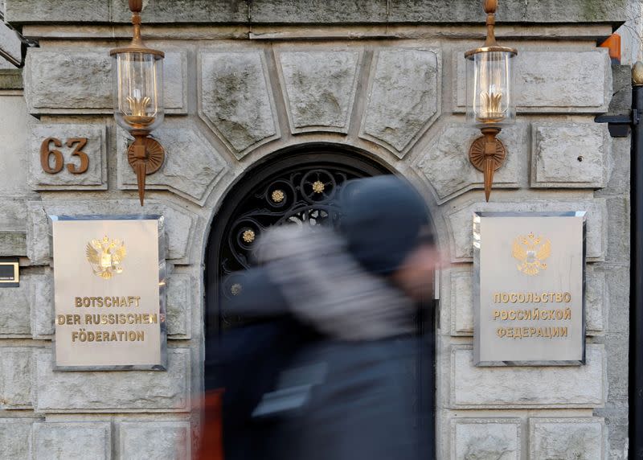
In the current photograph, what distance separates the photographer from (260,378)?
4.44 m

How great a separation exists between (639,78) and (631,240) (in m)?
1.09

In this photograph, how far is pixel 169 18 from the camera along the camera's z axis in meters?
4.11

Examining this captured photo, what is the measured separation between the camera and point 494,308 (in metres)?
4.17

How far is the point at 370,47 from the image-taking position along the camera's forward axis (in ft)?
13.8

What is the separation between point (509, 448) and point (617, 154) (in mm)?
2072

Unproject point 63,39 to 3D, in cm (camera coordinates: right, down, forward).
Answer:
(-161, -119, 417)

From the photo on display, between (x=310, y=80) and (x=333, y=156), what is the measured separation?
510 millimetres

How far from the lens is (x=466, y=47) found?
4215mm

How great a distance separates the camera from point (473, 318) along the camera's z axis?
4.20 m

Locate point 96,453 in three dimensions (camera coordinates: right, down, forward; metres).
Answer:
(-1.40, 1.39, 4.17)

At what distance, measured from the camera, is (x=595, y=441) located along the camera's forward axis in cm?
425

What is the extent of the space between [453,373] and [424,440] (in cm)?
57

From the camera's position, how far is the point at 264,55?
4.20 metres

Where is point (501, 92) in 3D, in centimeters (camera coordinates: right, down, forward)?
(104, -80, 388)

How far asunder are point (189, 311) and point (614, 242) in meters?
2.84

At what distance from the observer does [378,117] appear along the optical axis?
4.18 metres

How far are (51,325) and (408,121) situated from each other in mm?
2578
